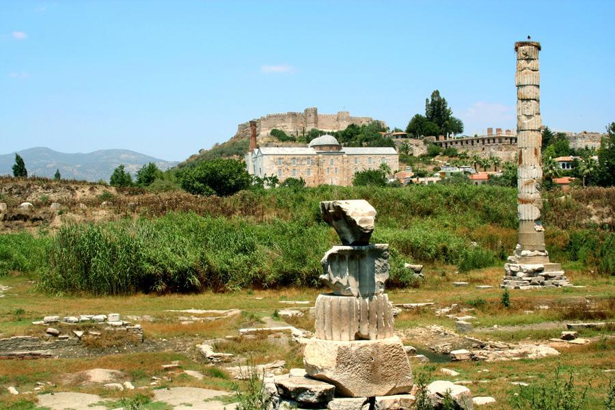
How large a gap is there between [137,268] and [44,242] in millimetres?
4771

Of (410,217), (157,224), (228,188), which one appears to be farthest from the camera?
(228,188)

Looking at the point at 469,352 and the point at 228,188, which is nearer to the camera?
the point at 469,352

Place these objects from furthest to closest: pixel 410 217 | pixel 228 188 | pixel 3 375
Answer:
1. pixel 228 188
2. pixel 410 217
3. pixel 3 375

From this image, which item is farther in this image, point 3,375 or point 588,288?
point 588,288

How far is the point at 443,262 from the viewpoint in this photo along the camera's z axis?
29297mm

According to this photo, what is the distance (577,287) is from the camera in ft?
74.7

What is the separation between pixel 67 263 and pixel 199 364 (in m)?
10.5

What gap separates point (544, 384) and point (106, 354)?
9.58 meters

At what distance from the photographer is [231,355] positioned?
14.4 meters

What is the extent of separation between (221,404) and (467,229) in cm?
2622

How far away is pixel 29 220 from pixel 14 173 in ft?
85.6

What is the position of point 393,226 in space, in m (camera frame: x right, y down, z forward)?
(4.46, 1.11, 34.97)

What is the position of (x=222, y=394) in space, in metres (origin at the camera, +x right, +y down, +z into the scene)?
(-1.36, 3.03, 10.84)

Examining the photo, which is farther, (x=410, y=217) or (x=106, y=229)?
(x=410, y=217)

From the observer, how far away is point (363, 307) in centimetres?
755

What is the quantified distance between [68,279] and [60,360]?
889cm

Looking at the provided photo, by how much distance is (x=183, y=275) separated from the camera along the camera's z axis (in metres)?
23.4

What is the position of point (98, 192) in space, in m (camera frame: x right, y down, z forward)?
(-12.86, -0.78, 41.66)

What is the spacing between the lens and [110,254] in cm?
2250

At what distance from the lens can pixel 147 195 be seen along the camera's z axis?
40344mm

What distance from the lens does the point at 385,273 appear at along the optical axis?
25.5 feet

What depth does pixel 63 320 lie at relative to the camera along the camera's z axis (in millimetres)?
16656
